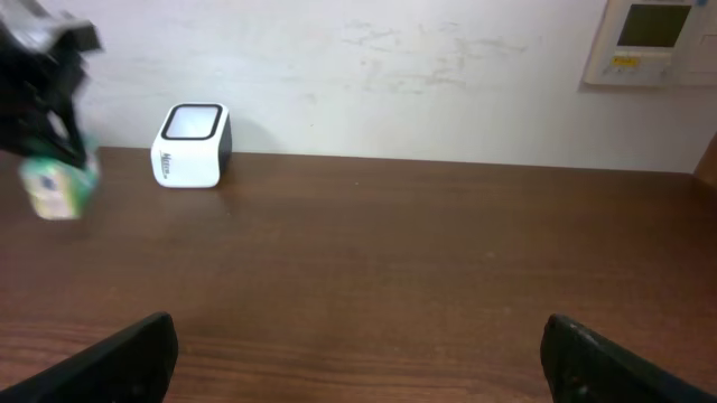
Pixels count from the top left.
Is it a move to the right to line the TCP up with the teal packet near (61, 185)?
nope

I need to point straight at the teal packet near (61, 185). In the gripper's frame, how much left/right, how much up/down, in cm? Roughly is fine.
You'd move 27cm left and 5cm down.

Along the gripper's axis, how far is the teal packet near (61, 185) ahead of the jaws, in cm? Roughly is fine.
The teal packet near (61, 185): 23cm.

